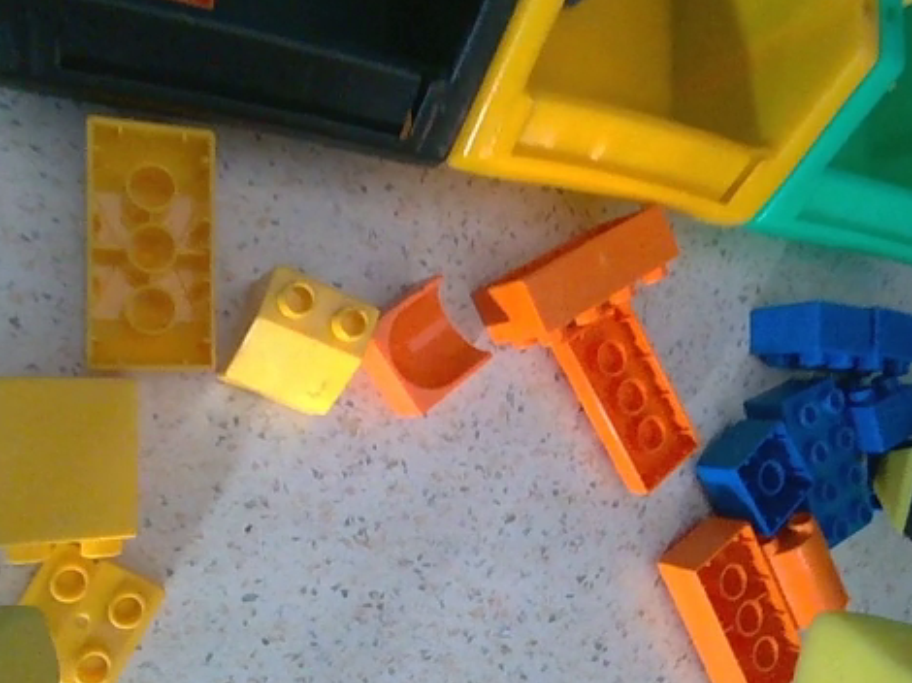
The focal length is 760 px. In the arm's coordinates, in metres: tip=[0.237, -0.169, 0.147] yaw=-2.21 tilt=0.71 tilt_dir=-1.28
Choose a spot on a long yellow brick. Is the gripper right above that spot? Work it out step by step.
Long yellow brick: at (152, 241)
Going straight down, the gripper lands at: (207, 522)
Offset right in the picture ≈ -0.020 m
Offset up in the picture ≈ 0.075 m
Picture right, in the arm's axes = (cos(yaw), sin(yaw)) = (cos(-2.21), sin(-2.21)) = (-0.597, -0.803)
Picture up, in the arm's axes = (-sin(yaw), cos(yaw)) = (0.803, -0.597)
Move = offset right × picture right + offset up × picture up = -0.020 × (-0.597, -0.803) + 0.075 × (0.803, -0.597) = (0.072, -0.029) m
New position = tip + move = (0.237, -0.169) + (0.072, -0.029) = (0.309, -0.198) m
Distance to move = √(0.072² + (-0.029)²) = 0.078 m
Lined up (within 0.02 m)? 0.078 ≥ 0.02, so no
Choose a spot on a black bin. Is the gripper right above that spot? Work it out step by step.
Black bin: at (278, 70)
Going straight down, the gripper lands at: (207, 522)
Offset right in the picture ≈ 0.007 m
Offset up in the picture ≈ 0.118 m
Picture right, in the arm's axes = (cos(yaw), sin(yaw)) = (cos(-2.21), sin(-2.21)) = (-0.597, -0.803)
Picture up, in the arm's axes = (-sin(yaw), cos(yaw)) = (0.803, -0.597)
Move = offset right × picture right + offset up × picture up = 0.007 × (-0.597, -0.803) + 0.118 × (0.803, -0.597) = (0.091, -0.076) m
New position = tip + move = (0.237, -0.169) + (0.091, -0.076) = (0.328, -0.245) m
Distance to move = √(0.091² + (-0.076)²) = 0.119 m
Lined up (within 0.02 m)? 0.119 ≥ 0.02, so no
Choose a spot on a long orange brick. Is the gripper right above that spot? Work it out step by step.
Long orange brick: at (623, 392)
Going straight down, the gripper lands at: (207, 522)
Offset right in the picture ≈ 0.144 m
Offset up in the picture ≈ 0.040 m
Picture right, in the arm's axes = (cos(yaw), sin(yaw)) = (cos(-2.21), sin(-2.21)) = (-0.597, -0.803)
Picture up, in the arm's axes = (-sin(yaw), cos(yaw)) = (0.803, -0.597)
Move = offset right × picture right + offset up × picture up = 0.144 × (-0.597, -0.803) + 0.040 × (0.803, -0.597) = (-0.054, -0.140) m
New position = tip + move = (0.237, -0.169) + (-0.054, -0.140) = (0.183, -0.309) m
Distance to move = √((-0.054)² + (-0.140)²) = 0.150 m
Lined up (within 0.02 m)? 0.150 ≥ 0.02, so no
